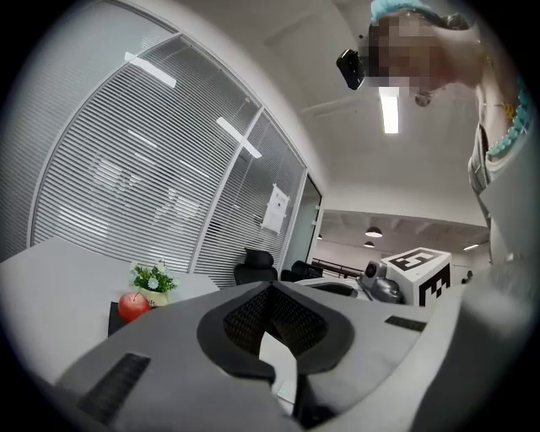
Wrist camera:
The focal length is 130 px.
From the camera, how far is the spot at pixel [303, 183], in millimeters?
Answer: About 1877 millimeters.
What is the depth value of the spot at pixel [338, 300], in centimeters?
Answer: I'd say 6.4 centimeters.
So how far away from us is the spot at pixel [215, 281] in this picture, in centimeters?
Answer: Estimated at 92.7 centimeters.
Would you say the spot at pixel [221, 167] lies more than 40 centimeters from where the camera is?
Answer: Yep.
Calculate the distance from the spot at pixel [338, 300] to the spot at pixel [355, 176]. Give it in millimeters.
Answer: Roughly 3214 millimeters.
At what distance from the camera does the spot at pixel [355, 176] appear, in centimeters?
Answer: About 250.3 centimeters.
